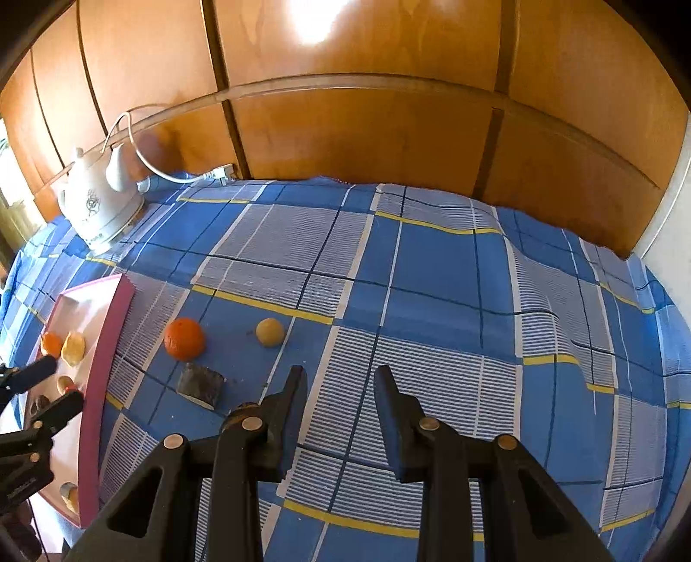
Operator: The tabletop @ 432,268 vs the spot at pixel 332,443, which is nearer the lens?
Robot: The spot at pixel 332,443 is nearer.
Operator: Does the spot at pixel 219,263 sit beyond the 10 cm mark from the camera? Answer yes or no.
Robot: Yes
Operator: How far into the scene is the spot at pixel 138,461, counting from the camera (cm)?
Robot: Looks like 15.3 cm.
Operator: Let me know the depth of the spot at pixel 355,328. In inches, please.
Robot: Somewhere near 9.1 in.
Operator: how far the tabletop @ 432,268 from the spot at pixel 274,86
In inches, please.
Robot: Best guess: 13.0 in.
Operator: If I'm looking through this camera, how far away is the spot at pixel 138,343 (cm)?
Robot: Depth: 22.6 cm.
